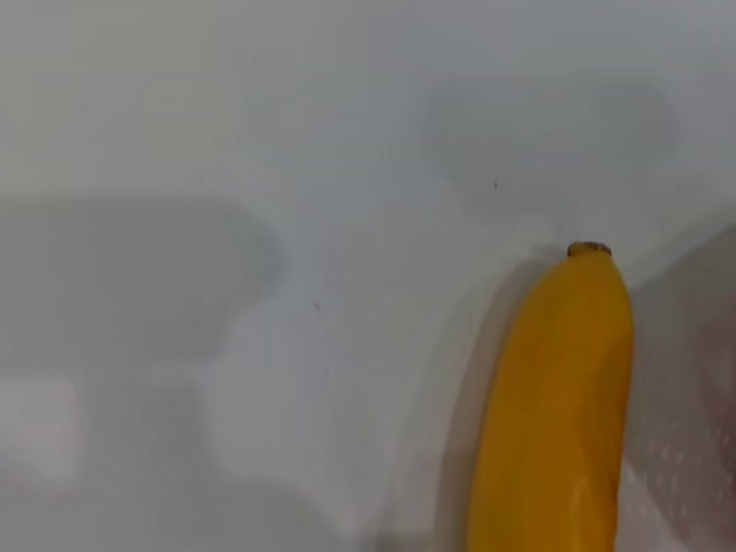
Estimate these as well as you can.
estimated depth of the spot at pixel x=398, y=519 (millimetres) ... 210
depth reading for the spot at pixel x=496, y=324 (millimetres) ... 233
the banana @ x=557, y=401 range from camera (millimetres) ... 196
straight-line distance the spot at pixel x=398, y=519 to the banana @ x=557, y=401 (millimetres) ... 59
